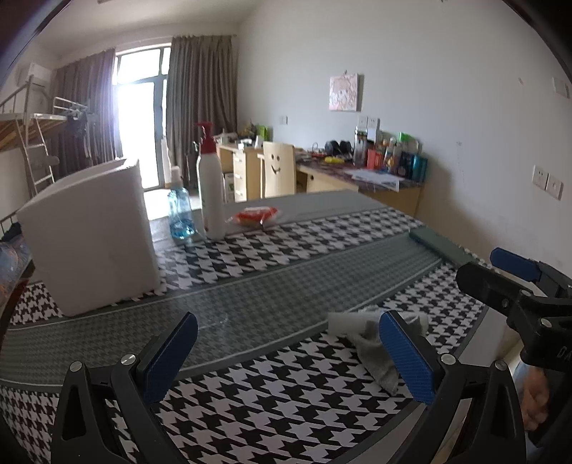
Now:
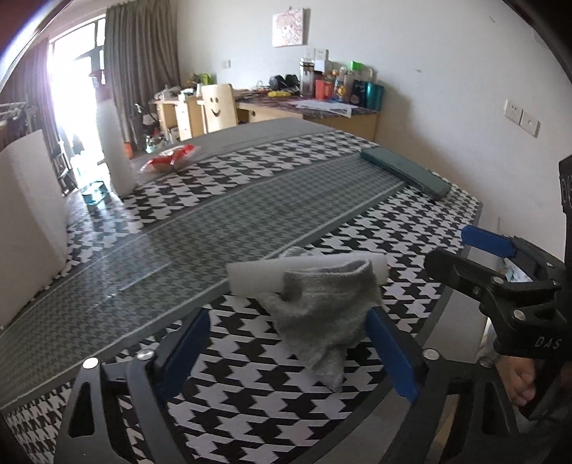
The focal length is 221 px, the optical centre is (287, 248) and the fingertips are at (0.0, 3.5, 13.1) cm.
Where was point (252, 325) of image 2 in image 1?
[341, 353]
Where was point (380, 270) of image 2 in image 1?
[424, 323]
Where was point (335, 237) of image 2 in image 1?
[392, 301]
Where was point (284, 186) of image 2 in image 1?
[354, 259]
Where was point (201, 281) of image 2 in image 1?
[302, 322]
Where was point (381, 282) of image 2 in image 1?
[424, 331]
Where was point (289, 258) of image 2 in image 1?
[368, 312]
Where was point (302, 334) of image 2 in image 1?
[375, 358]
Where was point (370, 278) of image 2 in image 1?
[418, 326]
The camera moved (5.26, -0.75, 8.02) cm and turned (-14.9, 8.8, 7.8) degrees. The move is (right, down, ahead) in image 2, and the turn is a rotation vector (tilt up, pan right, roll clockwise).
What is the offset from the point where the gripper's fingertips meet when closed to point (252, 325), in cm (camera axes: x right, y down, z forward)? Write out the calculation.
In image 1: (341, 353)
Lens distortion: too large to triangulate
Depth by eye ~ 13.6 cm
Right of the camera ~ -2.3 cm
Down from the camera ~ 5.0 cm
Offset = (right, down, depth) - fingertips = (-2.3, 5.0, 13.6) - (0.0, 3.5, 13.1) = (-2.3, 1.5, 0.5) cm
Between the fingers? maybe
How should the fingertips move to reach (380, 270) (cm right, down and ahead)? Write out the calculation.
In image 1: (424, 323)
Lens distortion: too large to triangulate
Depth by eye ~ 12.9 cm
Right of the camera ~ 5.8 cm
Down from the camera ~ 1.4 cm
Offset = (right, down, depth) - fingertips = (5.8, 1.4, 12.9) - (0.0, 3.5, 13.1) = (5.8, -2.1, -0.2) cm
Between the fingers? no
